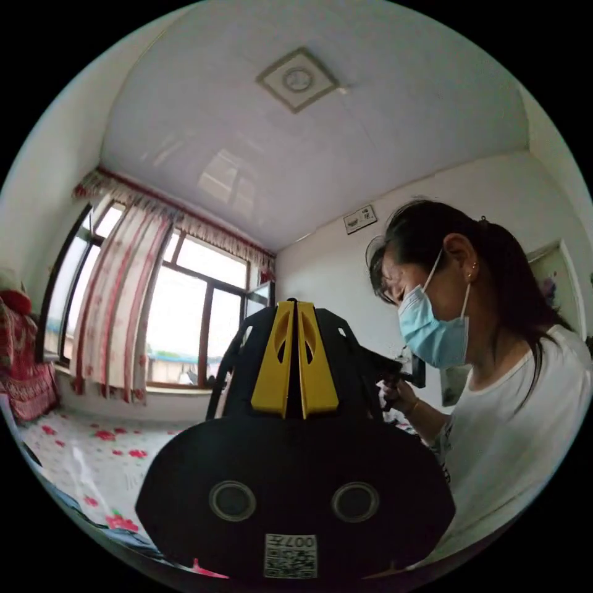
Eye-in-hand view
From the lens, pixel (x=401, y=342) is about 147 centimeters away.
